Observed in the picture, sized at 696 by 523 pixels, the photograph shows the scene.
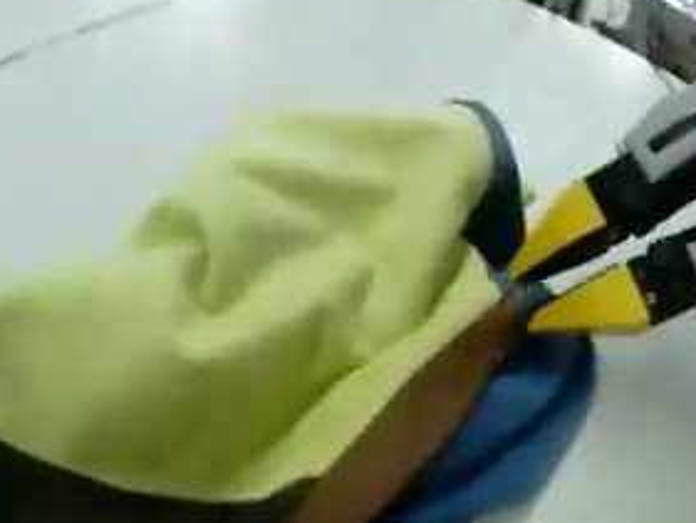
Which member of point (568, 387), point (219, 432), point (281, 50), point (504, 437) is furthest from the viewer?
point (281, 50)

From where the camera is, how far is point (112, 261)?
120mm

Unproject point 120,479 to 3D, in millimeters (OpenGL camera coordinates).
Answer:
(-55, -52, -111)

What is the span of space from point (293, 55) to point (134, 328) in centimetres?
32.0

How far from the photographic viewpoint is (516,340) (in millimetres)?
179

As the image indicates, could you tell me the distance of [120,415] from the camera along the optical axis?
4.27 inches

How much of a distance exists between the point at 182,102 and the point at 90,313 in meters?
0.234

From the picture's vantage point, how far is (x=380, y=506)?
5.01 inches

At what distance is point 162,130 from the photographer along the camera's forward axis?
0.936ft

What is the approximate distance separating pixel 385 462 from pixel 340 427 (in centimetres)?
1.6

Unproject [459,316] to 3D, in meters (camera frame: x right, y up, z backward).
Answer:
(0.035, -0.016, -0.163)

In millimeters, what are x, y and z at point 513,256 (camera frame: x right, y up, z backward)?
(64, 3, -195)

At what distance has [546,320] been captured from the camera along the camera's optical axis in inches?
6.96

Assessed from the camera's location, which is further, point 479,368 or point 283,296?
point 479,368

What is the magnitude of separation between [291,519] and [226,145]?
0.110 meters

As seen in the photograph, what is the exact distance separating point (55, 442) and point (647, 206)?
0.201 metres

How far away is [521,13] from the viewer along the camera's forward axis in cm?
61.8

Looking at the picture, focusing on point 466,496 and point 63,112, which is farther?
point 63,112

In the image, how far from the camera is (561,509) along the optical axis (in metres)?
0.157

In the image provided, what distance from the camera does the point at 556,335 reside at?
0.616 feet

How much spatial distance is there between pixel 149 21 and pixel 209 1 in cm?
7.7

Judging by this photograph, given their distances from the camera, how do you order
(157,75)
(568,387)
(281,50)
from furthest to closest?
(281,50) → (157,75) → (568,387)

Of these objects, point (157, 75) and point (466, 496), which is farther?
point (157, 75)
